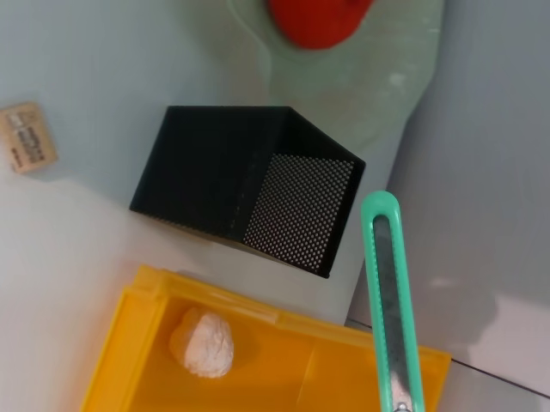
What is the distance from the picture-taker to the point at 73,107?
0.292m

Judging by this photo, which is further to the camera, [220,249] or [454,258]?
[454,258]

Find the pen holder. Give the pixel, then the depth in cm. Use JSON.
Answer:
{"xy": [249, 202], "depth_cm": 24.9}

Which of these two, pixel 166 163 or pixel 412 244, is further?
pixel 412 244

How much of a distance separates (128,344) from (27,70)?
6.05 inches

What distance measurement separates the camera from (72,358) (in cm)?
31.1

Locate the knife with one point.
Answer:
(390,292)

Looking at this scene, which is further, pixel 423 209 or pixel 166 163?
pixel 423 209

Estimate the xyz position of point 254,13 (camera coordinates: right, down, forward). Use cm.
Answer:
(-1.8, -13.5, 36.4)

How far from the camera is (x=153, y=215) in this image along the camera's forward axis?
0.992ft

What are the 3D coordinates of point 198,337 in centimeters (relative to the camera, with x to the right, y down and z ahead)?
(-5.3, 8.4, 33.4)

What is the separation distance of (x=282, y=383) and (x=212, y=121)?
0.243 meters

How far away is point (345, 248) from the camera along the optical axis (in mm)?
473

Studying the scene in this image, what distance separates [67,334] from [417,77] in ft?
1.060

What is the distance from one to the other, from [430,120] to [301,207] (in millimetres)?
242

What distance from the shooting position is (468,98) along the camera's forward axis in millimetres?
479

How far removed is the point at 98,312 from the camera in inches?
12.53

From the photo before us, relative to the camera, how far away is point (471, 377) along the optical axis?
0.415 m

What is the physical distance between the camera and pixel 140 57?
315mm
